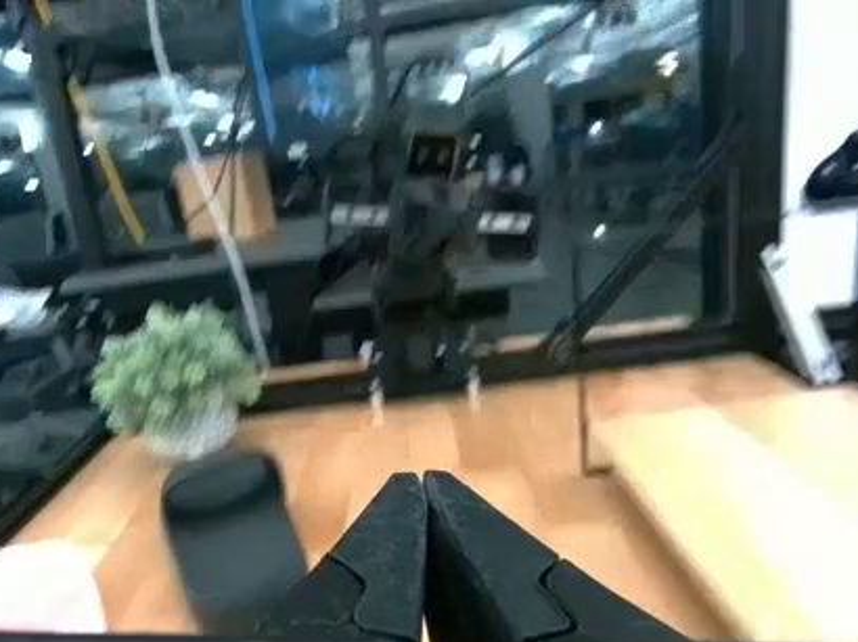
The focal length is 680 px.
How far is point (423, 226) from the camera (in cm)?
58.0
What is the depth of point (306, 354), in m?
1.101
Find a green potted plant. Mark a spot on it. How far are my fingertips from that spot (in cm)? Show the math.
Where the fingertips would meet: pixel (423, 502), depth ≈ 11.0 cm
Green potted plant: pixel (174, 373), depth ≈ 61.7 cm
Ahead = object depth - fingertip depth = 61.7 - 11.0 = 50.7 cm
Right of the fingertips ≈ -17.9 cm
Down from the fingertips ≈ -2.8 cm
Distance = √(ahead² + right² + down²) = √(50.7² + (-17.9)² + (-2.8)²) = 53.8 cm
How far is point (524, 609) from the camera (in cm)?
6.3
